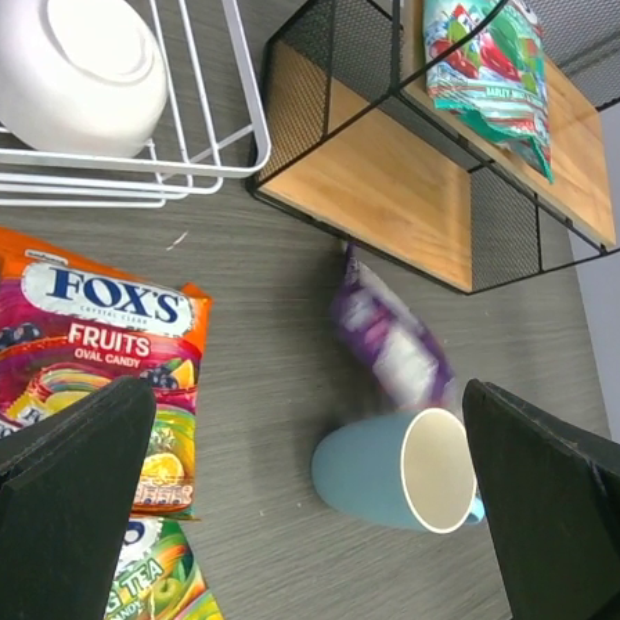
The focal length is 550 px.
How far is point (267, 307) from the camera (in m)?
0.426
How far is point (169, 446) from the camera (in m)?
0.308
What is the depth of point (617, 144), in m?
0.819
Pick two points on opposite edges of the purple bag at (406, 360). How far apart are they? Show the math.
True span ≈ 13.3 cm
Edges: (343, 285), (445, 406)
Span in the image = √((445 - 343)² + (406 - 285)²) = 158 px
